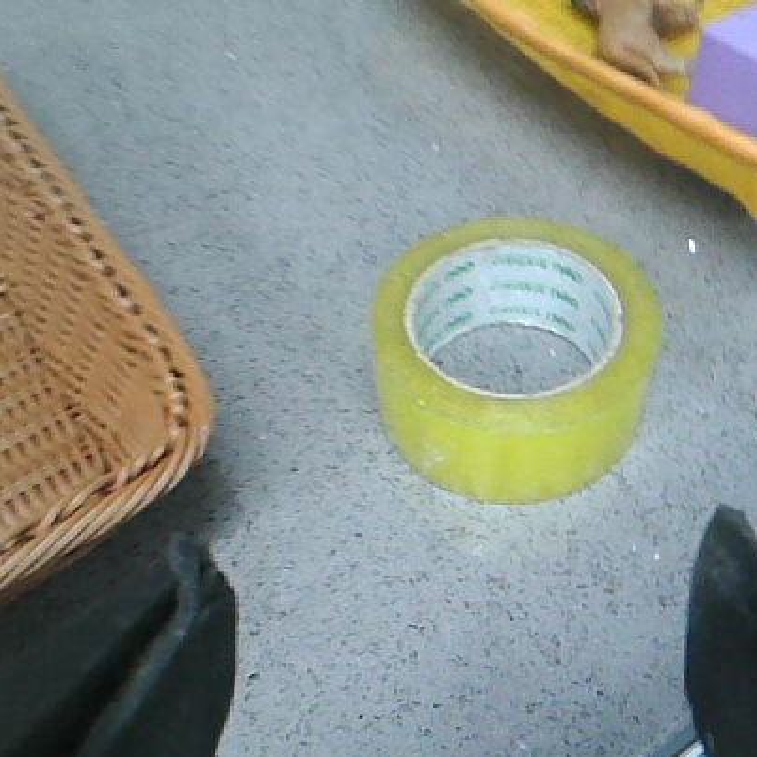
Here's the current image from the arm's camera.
**Question:** Can I get the width of the tape roll near (494,447)? A rough figure will do. Spell it out.
**Answer:** ten centimetres

**Question:** Camera-to-brown basket near (48,403) range? A rough figure will do. Spell it out.
**Answer:** thirty-six centimetres

**Question:** Measure how far the tape roll near (494,447) and the brown basket near (48,403) are from each other. A rough figure will do. Spell it out.
**Answer:** eighteen centimetres

